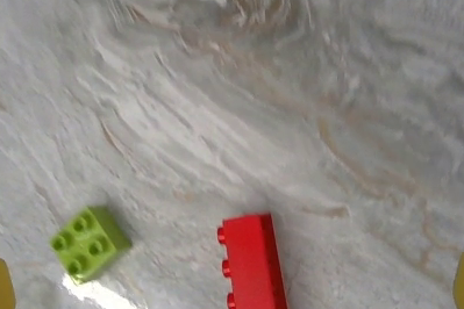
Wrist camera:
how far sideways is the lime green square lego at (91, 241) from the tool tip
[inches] 3.0 left
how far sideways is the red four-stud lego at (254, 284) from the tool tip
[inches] 0.4 right
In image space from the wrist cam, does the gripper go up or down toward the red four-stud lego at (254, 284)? down
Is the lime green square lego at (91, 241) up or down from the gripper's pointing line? down
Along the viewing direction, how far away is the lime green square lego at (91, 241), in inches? 9.8
